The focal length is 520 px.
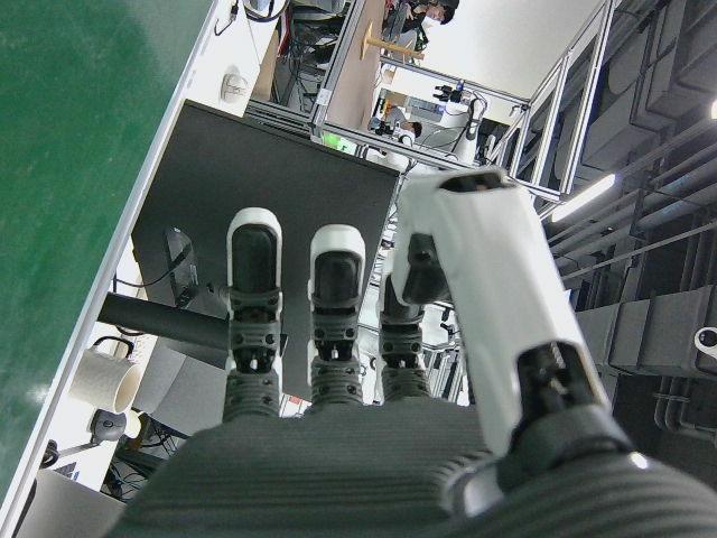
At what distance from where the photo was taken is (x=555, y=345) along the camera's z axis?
0.276 feet

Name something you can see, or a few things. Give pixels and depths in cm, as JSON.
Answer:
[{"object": "white mug", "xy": [106, 387], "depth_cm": 80.1}]

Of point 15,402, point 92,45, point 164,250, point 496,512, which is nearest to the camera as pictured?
point 496,512

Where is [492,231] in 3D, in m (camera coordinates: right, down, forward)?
(0.025, -0.008, 0.097)

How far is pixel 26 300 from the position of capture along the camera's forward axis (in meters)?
0.205

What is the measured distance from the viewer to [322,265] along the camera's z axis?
0.193 metres

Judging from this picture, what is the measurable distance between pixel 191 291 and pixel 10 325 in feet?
1.771

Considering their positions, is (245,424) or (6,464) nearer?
(245,424)

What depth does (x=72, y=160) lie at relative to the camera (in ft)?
0.675

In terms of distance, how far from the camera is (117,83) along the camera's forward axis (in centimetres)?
22.2

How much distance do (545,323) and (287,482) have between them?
5.1 cm

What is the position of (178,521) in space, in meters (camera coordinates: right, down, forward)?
(-0.030, 0.042, 0.087)

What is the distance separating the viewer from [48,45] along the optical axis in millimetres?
172

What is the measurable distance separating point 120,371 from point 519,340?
848mm

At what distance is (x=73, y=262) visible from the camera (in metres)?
0.234

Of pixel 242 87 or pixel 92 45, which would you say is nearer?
pixel 92 45

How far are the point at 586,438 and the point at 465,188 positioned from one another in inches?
2.09

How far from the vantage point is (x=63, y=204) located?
20.9 cm
